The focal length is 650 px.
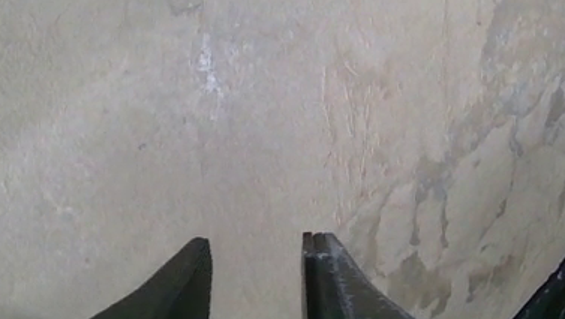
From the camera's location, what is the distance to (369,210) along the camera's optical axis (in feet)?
0.935

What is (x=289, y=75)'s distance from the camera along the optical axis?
0.245 m

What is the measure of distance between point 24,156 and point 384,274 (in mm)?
171

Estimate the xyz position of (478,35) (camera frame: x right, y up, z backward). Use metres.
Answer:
(0.092, 0.058, -0.297)

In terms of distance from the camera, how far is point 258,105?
0.241 metres

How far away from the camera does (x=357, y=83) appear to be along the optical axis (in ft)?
0.866

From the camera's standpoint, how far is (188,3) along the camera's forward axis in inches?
8.52

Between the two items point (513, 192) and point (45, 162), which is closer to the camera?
point (45, 162)

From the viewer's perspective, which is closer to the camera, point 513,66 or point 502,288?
point 513,66

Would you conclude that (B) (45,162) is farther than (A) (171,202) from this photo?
No

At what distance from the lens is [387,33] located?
0.266 m

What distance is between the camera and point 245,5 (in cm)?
22.8

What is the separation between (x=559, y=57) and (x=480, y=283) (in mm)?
128

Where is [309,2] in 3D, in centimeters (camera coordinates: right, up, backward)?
(1.0, 6.0, -24.2)

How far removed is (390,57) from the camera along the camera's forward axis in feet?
0.887

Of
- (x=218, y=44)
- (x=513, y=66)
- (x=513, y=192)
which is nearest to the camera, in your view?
(x=218, y=44)

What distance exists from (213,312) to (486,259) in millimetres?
273

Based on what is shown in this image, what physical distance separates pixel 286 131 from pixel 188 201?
4.7 cm

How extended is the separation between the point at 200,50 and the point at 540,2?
0.187m

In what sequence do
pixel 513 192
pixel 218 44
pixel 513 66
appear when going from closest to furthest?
pixel 218 44 → pixel 513 66 → pixel 513 192

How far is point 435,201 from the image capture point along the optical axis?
0.308 m

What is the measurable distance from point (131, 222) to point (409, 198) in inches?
5.25

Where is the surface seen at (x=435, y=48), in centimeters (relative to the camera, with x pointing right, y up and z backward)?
(6.8, 5.0, -28.4)
